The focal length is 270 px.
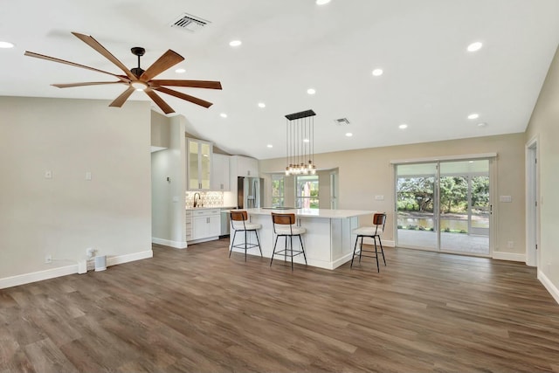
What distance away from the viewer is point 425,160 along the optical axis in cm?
586

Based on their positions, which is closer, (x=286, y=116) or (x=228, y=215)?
(x=286, y=116)

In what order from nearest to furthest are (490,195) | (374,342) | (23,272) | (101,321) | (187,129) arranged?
(374,342) < (101,321) < (23,272) < (490,195) < (187,129)

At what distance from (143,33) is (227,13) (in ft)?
3.04

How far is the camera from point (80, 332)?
252 centimetres

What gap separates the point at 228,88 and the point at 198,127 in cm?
251

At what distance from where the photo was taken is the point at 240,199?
8.30 m

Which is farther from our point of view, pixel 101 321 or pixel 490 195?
pixel 490 195

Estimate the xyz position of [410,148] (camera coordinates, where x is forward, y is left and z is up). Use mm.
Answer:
(6051, -2951, 843)

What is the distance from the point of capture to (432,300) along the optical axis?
3197 mm

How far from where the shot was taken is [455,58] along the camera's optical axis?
3.36m

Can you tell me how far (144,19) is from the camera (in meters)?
2.52

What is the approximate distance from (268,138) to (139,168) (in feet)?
10.1

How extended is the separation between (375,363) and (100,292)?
3427mm

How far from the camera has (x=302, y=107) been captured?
500 cm

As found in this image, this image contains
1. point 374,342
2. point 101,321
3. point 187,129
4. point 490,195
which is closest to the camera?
point 374,342

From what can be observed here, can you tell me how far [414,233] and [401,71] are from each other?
403cm

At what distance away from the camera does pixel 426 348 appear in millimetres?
2217

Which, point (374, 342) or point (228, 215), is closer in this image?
point (374, 342)

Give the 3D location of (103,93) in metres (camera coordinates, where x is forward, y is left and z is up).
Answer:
(4.32, 2.82, 1.50)

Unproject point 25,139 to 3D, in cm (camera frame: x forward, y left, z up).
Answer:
(399, 376, 70)

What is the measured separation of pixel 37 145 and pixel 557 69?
6.99 meters

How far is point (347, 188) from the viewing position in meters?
6.90
